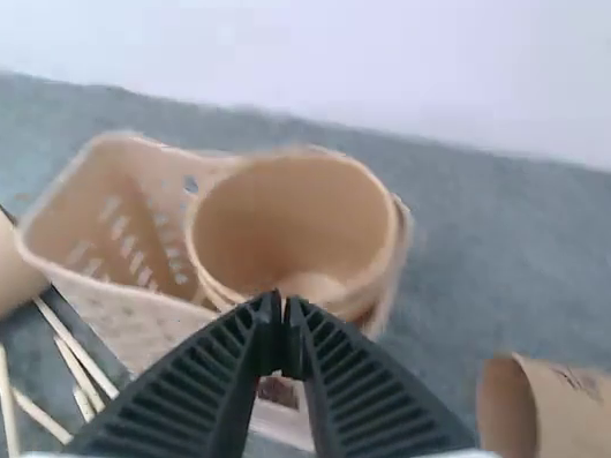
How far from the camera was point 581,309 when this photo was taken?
35.5 cm

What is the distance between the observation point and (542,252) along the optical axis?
38.3 cm

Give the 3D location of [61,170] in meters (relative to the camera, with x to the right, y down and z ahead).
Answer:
(-0.213, -0.052, 0.461)

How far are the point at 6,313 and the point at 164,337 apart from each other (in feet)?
0.561

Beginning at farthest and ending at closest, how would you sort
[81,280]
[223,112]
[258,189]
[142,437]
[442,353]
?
[223,112] > [442,353] > [258,189] > [81,280] > [142,437]

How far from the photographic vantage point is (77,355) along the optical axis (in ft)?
1.115

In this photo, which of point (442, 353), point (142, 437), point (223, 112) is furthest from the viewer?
point (223, 112)

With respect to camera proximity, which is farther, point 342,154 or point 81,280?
point 342,154

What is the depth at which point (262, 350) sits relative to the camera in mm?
119

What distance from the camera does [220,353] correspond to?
4.17 inches

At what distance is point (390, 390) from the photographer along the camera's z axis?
94mm

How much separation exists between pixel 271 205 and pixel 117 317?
0.269ft

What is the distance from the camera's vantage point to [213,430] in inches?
3.42

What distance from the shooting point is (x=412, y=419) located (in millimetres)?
88

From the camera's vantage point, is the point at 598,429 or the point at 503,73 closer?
the point at 598,429

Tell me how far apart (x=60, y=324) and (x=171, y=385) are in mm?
294

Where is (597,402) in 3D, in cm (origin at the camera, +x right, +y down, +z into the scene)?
(14.4, 8.5, 25.6)

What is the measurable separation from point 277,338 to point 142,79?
46.2 centimetres

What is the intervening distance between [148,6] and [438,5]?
24.7cm

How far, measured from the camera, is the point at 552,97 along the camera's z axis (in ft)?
1.328

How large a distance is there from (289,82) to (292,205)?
10.26 inches

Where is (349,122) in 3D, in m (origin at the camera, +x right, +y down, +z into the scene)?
(0.042, -0.100, 0.486)

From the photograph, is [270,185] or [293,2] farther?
[293,2]
